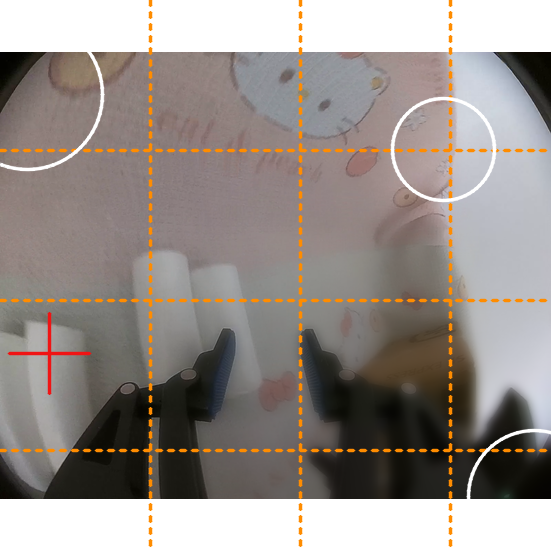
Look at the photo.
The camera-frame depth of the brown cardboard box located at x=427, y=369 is 19 cm.
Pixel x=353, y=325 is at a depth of 35 cm.
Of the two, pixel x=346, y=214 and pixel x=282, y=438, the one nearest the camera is pixel x=282, y=438.
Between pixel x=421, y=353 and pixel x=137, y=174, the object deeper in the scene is pixel x=421, y=353.
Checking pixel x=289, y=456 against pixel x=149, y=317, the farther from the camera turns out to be pixel x=289, y=456.
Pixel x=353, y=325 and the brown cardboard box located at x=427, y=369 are 17 cm apart.
